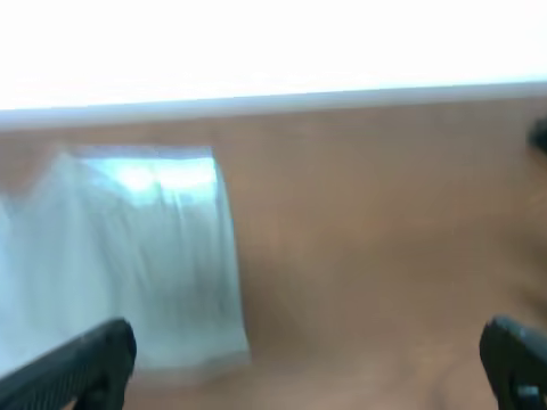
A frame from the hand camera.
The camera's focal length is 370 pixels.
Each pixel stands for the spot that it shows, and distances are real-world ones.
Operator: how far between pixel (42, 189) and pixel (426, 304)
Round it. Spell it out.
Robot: twenty inches
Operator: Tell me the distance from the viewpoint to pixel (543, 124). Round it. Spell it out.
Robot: twenty-eight inches
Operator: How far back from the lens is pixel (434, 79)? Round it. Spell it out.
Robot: thirty inches
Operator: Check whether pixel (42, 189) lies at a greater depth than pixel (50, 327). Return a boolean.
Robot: true
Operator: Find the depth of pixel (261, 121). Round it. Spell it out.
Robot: twenty-six inches
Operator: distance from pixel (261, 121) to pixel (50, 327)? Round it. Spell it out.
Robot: seventeen inches
